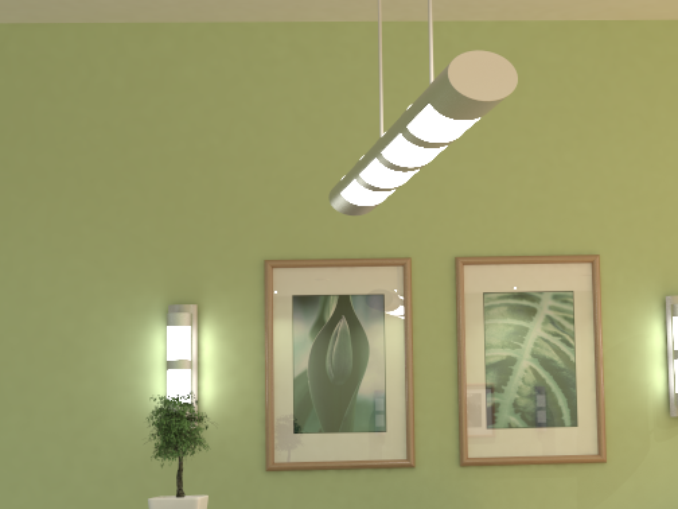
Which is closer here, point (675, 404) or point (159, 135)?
point (675, 404)

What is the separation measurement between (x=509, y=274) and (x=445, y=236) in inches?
14.0

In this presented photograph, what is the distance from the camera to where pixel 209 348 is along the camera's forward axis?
573cm

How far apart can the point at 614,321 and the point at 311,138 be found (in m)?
1.71

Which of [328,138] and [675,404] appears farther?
[328,138]

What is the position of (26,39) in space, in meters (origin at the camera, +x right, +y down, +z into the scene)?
(-1.49, -1.02, 6.02)

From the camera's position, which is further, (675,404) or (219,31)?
(219,31)

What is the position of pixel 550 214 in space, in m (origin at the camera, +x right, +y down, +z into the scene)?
(1.02, -0.19, 5.73)

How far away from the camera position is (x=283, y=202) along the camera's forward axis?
582 centimetres

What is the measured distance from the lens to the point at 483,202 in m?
5.76

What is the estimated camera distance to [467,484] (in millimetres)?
5552

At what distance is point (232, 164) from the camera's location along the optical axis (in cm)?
586

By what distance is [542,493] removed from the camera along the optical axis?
5524mm

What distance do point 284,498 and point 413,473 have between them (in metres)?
0.61

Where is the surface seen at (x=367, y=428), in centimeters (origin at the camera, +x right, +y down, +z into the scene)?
(14, 82, 562)

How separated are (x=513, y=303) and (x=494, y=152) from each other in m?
0.74

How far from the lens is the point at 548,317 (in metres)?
5.65

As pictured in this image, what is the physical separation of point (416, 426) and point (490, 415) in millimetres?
355

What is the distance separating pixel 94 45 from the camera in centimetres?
599

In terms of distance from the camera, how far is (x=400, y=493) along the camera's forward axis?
219 inches

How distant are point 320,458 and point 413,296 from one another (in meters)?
0.88
